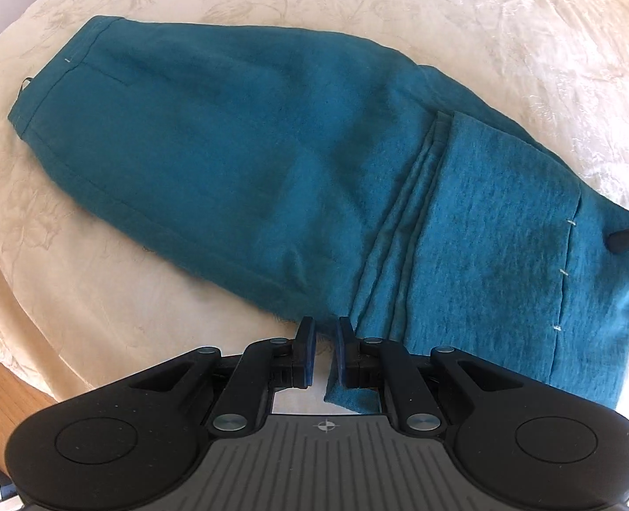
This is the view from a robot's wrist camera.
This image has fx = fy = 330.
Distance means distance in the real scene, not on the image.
As the crow flies, pixel (x=550, y=471) to pixel (x=287, y=303) is 176 millimeters.
Seen from the camera, pixel (x=209, y=140) lies at a depth of 223 millimeters.
The Euclidean distance from pixel (x=209, y=140) to pixel (x=415, y=132) measures 154 millimeters.
